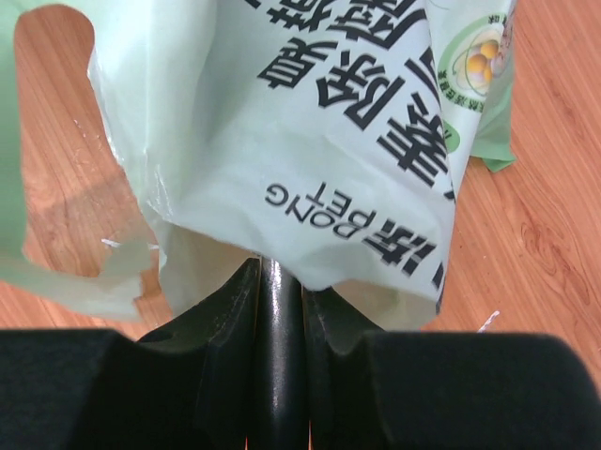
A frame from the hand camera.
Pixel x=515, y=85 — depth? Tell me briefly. Depth: 278 millimeters.
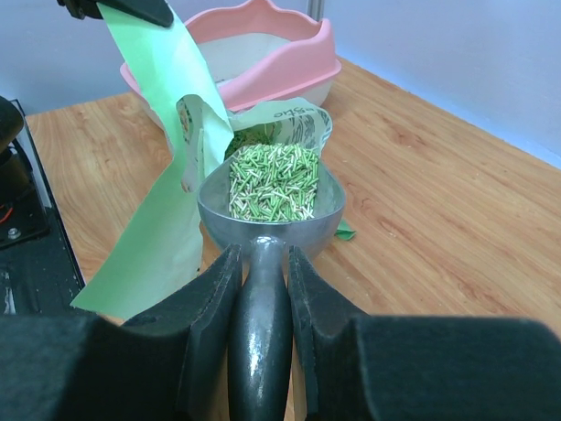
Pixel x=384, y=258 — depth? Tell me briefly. Depth: 440 millimeters.
